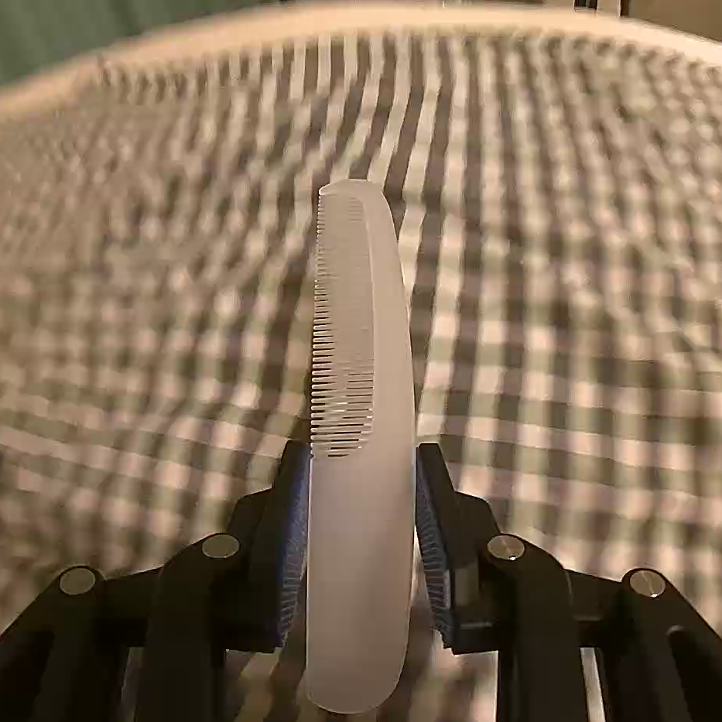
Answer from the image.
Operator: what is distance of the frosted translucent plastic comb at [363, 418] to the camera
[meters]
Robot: I'd say 0.125m.
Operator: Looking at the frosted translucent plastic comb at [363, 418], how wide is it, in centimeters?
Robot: 2.7cm
